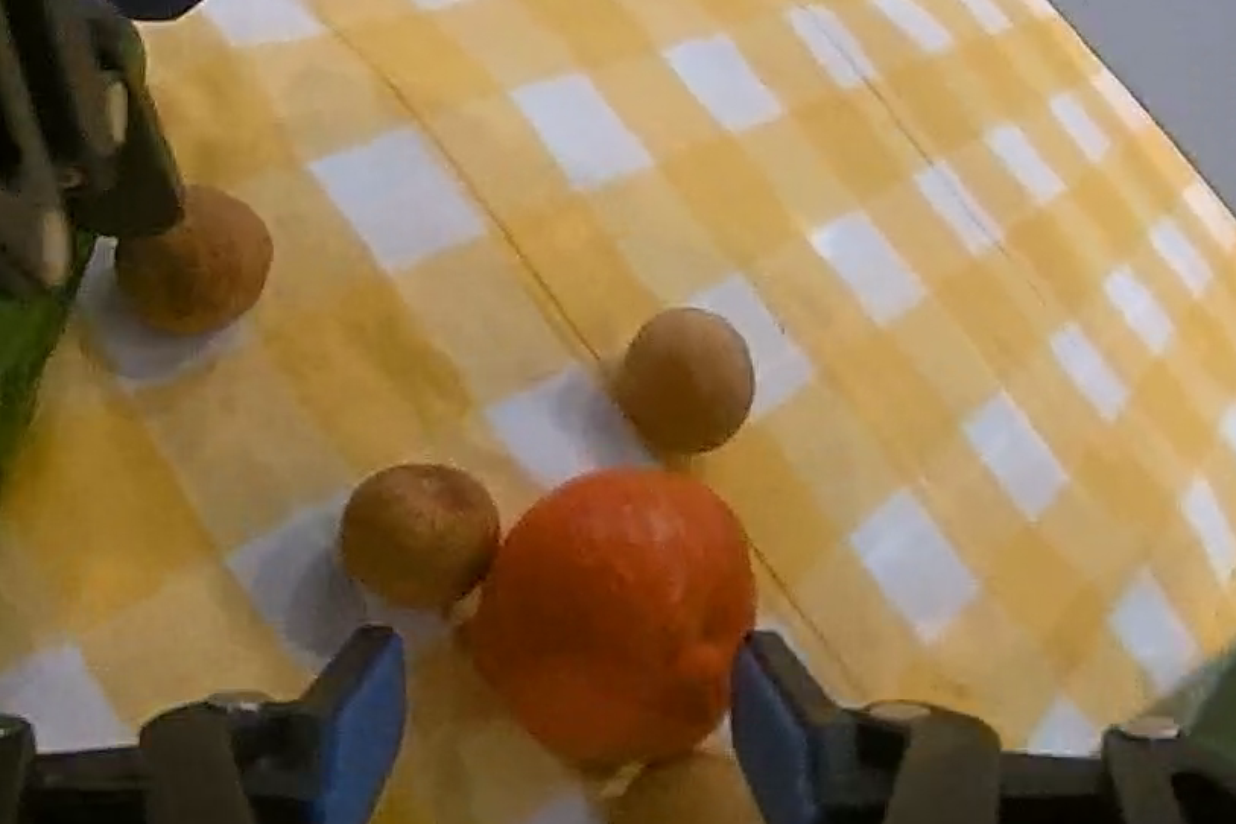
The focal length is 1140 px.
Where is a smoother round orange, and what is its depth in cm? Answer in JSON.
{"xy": [619, 599], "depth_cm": 16.2}
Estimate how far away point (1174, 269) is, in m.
0.377
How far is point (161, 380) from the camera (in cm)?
18.5
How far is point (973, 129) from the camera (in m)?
0.353
